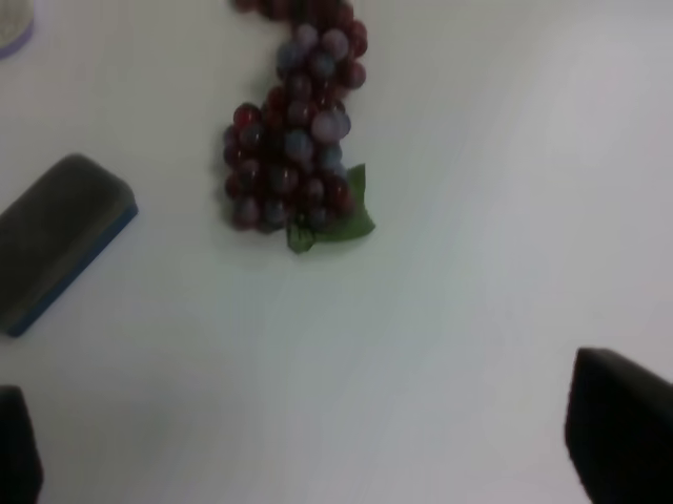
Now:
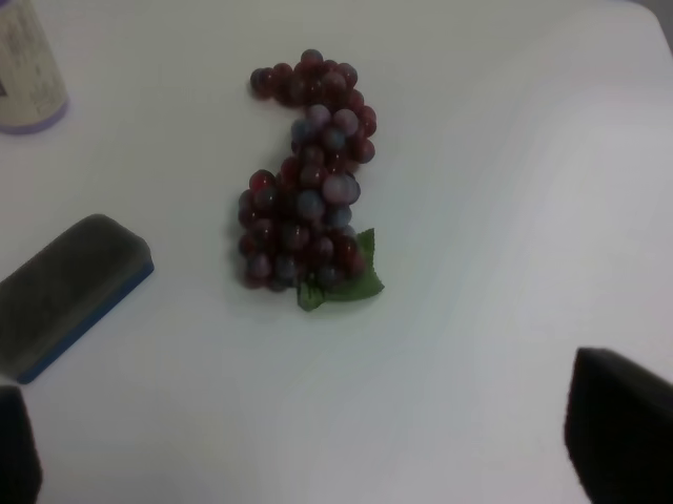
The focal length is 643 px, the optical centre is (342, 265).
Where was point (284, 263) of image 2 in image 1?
[273, 207]
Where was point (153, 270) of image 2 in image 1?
[137, 213]
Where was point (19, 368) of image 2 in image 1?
[8, 321]
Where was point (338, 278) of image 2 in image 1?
[328, 220]
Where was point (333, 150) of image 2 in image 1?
[322, 78]
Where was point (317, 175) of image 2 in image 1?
[305, 112]
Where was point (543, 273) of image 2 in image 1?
[540, 206]
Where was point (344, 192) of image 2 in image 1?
[334, 131]
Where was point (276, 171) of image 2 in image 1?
[261, 101]
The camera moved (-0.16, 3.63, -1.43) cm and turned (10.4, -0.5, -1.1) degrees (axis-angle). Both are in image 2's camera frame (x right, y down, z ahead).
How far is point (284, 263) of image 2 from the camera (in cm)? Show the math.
Match in image 1: (273, 207)
Lens distortion: small
Corrected for the turn = (273, 207) rotated by (-10.4, 0.5, 1.1) degrees = (279, 323)
Shift in y = 323 − 263 = 60 px
Pixels from centre = 323 − 265 = 58 px
Depth = (focal length × move down − pixels from centre × move ahead) ÷ shift = (643 × 3.63 − 58 × (-1.43)) ÷ 60 = (2334.09 − (-82.94)) ÷ 60 = 2417.03 ÷ 60 = 40.3 cm
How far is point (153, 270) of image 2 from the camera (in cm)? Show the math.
Match in image 1: (137, 213)
Lens distortion: small
Corrected for the turn = (137, 213) rotated by (-10.4, 0.5, 1.1) degrees = (143, 326)
Shift in y = 326 − 270 = 56 px
Pixels from centre = 326 − 265 = 61 px
Depth = (focal length × move down − pixels from centre × move ahead) ÷ shift = (643 × 3.63 − 61 × (-1.43)) ÷ 56 = (2334.09 − (-87.23)) ÷ 56 = 2421.32 ÷ 56 = 43.2 cm
